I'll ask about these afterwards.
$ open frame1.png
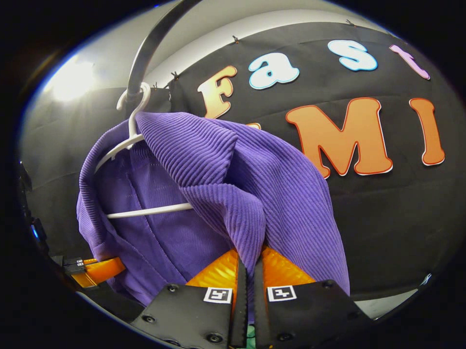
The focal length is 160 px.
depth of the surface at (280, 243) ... 12 cm
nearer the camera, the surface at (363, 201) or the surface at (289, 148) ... The surface at (289, 148)
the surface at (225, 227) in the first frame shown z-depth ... 13 cm
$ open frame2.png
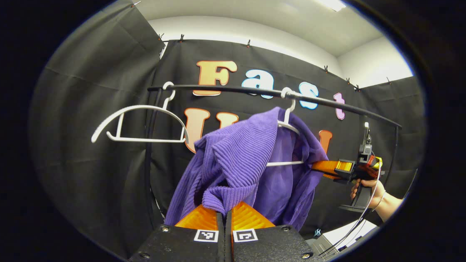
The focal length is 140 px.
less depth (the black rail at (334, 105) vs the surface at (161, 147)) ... The black rail at (334, 105)
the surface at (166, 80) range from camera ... 76 cm
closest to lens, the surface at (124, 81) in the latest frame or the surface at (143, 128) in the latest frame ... The surface at (124, 81) in the latest frame
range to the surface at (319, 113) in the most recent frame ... 79 cm
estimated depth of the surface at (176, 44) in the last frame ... 78 cm
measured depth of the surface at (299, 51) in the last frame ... 86 cm
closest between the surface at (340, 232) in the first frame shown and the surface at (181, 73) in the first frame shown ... The surface at (340, 232) in the first frame shown
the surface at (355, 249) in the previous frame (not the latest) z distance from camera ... 45 cm
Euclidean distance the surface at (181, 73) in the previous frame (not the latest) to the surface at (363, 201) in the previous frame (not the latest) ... 132 cm
